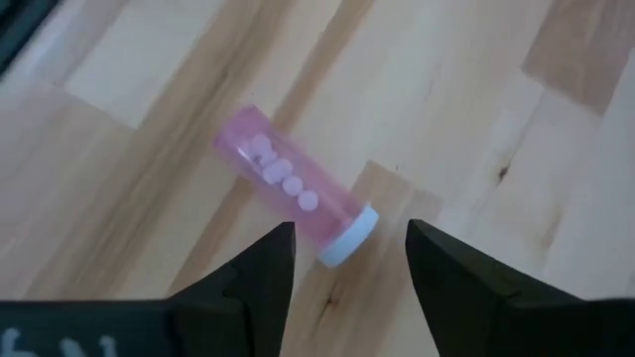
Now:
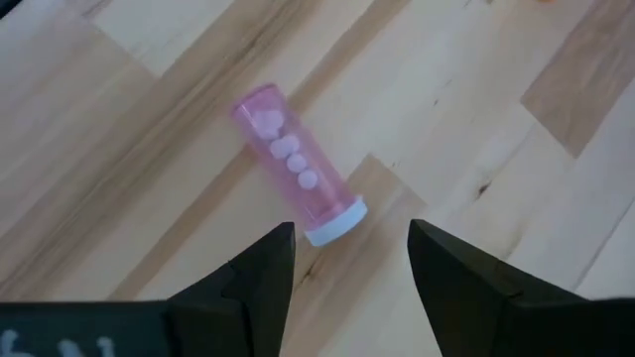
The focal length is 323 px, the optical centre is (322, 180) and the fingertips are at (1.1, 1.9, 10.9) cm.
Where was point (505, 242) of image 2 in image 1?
[542, 230]
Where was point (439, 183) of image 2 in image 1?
[451, 177]
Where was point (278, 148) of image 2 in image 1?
[271, 173]
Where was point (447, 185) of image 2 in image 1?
[461, 177]
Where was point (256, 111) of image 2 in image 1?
[242, 140]
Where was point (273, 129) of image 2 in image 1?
[262, 155]
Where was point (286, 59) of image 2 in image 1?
[262, 80]
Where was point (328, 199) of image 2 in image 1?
[334, 216]
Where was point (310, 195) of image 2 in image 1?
[314, 216]
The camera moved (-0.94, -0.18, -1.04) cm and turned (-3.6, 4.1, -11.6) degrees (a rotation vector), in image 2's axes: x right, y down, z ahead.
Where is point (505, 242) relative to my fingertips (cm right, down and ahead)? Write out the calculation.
Match in image 1: (542, 230)
Lens distortion: small
With the camera's turn undone = (542, 230) rotated by (3.6, -4.1, 11.6) degrees = (496, 246)
Shift in x = 496 - 505 = -9 px, too small to triangulate
Estimated depth ≈ 16.0 cm
Right of the camera = (x - centre x) × depth / focal length = (505 - 322) × 16.0 / 323 = 9.1 cm
Down from the camera = (y - centre y) × depth / focal length = (242 - 180) × 16.0 / 323 = 3.1 cm
Offset = (right, down, depth) - fingertips = (9.1, 3.1, 16.0) - (1.1, 1.9, 10.9) = (8.0, 1.2, 5.1) cm
Between the fingers? no
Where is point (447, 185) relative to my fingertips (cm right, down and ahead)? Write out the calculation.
Match in image 1: (461, 177)
Lens distortion: small, but there's too little parallax to triangulate reliably
Estimated depth ≈ 15.5 cm
Right of the camera = (x - centre x) × depth / focal length = (447 - 322) × 15.5 / 323 = 6.0 cm
Down from the camera = (y - centre y) × depth / focal length = (185 - 180) × 15.5 / 323 = 0.2 cm
Offset = (right, down, depth) - fingertips = (6.0, 0.2, 15.5) - (1.1, 1.9, 10.9) = (4.9, -1.7, 4.6) cm
Between the fingers? no
